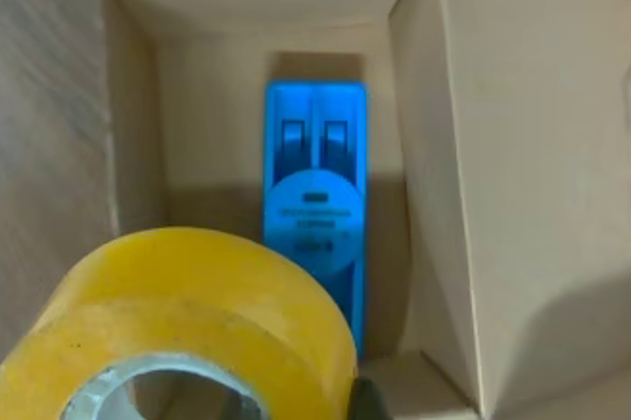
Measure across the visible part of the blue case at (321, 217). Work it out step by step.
Real size ~ 4.9 cm
Endpoints: (264, 216), (362, 218)
Size in pixels = sqrt((362 - 264)**2 + (218 - 216)**2) = 98 px
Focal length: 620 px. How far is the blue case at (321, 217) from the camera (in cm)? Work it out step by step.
Depth = focal length * real size / size in pixels = 620 * 4.9 / 98 = 31.0 cm
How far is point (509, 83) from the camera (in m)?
0.26
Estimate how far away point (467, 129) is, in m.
0.25
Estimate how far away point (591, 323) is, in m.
0.28
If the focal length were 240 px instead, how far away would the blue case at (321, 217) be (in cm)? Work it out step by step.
Depth = focal length * real size / size in pixels = 240 * 4.9 / 98 = 12.0 cm
